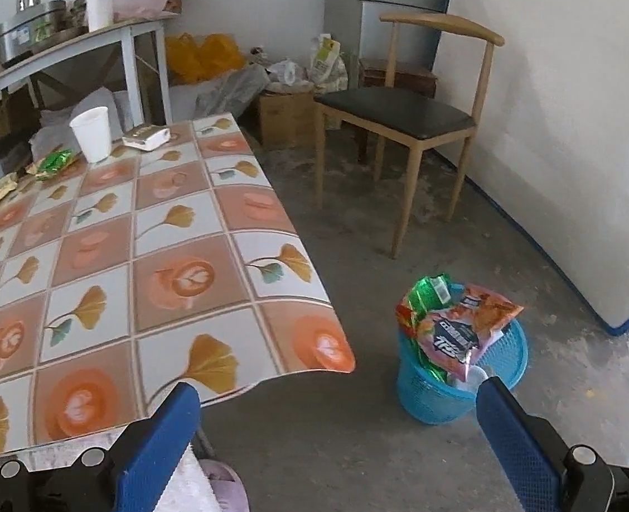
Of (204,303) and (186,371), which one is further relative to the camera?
(204,303)

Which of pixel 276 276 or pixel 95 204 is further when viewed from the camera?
pixel 95 204

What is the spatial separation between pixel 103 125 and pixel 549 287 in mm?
1270

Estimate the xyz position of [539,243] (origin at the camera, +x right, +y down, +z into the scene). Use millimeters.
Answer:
(828, -67, 1080)

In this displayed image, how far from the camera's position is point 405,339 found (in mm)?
553

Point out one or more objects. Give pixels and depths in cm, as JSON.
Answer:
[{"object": "wooden chair", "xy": [412, 117], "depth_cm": 85.2}, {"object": "slipper", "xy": [233, 508], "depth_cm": 47.3}, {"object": "blue basket", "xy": [451, 379], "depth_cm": 52.5}]

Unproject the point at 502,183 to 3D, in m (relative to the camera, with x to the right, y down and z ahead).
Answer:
(0.748, -0.307, 1.218)

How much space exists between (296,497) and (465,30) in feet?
4.17

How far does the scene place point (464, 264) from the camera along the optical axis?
1.02 m

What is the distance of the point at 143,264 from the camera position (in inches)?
11.64

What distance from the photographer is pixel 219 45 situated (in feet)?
5.17

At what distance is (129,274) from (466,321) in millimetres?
546

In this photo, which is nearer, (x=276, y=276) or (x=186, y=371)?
(x=186, y=371)

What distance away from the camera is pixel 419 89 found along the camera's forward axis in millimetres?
1230

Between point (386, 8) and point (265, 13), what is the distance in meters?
0.81

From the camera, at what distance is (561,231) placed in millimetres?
969

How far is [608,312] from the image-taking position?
80.2 cm

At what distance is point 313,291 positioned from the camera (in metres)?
0.30
